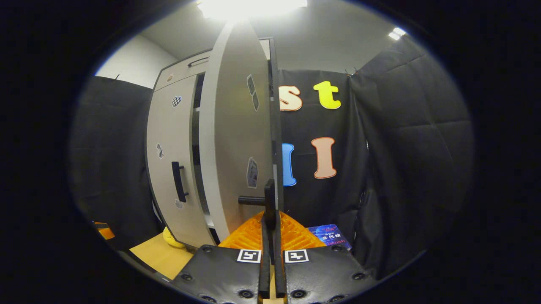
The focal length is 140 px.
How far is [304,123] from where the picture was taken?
34.39 inches

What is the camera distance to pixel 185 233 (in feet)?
1.316

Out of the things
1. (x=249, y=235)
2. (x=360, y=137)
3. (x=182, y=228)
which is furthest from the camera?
(x=360, y=137)

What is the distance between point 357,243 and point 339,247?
1.120m

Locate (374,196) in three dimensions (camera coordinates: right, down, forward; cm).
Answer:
(70.9, 32.1, 69.6)

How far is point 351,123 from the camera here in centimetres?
85.3

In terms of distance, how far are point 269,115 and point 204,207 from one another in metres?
0.374

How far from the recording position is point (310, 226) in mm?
911

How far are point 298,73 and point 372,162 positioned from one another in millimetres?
916

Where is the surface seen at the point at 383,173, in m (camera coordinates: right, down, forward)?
(0.675, 0.129, 0.611)

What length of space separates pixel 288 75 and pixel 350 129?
0.652 metres

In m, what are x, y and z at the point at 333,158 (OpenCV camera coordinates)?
(0.428, 0.031, 0.872)

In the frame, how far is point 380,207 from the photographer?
2.008 ft

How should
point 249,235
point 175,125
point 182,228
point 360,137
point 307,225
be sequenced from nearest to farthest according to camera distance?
point 249,235, point 175,125, point 182,228, point 360,137, point 307,225

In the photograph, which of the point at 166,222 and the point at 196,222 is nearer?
the point at 196,222

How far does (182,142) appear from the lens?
351 millimetres

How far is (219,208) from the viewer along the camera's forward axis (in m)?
0.103

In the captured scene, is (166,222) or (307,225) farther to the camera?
(307,225)

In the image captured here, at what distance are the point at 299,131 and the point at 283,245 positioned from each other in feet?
2.806

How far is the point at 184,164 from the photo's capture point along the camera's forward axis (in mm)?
355

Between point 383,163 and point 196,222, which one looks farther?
point 383,163

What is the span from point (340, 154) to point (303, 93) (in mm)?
564

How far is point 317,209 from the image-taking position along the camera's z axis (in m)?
0.895
